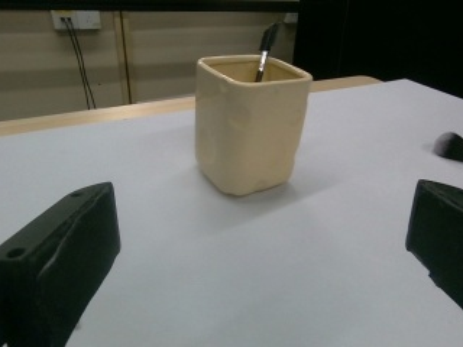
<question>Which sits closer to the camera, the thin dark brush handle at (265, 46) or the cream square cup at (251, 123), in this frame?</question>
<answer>The cream square cup.</answer>
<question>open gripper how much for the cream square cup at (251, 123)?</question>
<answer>9.6 centimetres.</answer>
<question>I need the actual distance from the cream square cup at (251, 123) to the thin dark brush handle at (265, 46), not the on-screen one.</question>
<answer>10.2 centimetres.</answer>
